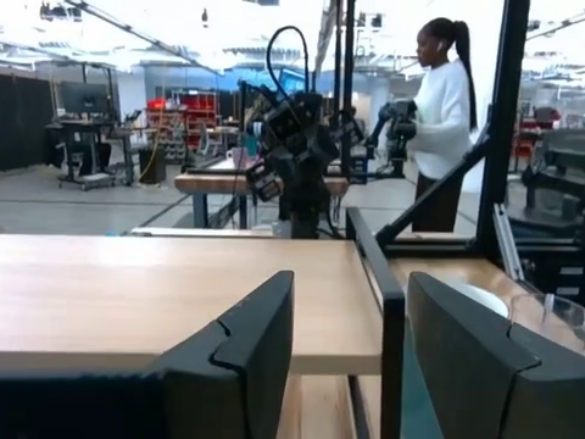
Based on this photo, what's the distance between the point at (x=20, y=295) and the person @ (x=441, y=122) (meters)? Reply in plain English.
A string stretched from the point at (x=20, y=295) to the person @ (x=441, y=122) would measure 1.78 m.
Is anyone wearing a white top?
Yes, someone on the right is wearing a white top.
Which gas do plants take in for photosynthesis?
Plants take in carbon dioxide for photosynthesis.
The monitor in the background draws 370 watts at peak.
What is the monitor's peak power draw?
The monitor's peak power draw is 370 watts.
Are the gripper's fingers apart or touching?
The gripper's fingers are apart.
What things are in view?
Gripper fingers, wooden tabletop, black frame, robot arms, person, monitor, red shelving.
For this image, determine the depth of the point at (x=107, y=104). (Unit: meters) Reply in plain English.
The camera's distance to the point at (x=107, y=104) comes out to 4.54 m.
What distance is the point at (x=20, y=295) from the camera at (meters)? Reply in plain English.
The distance from the camera to the point at (x=20, y=295) is 0.27 m.
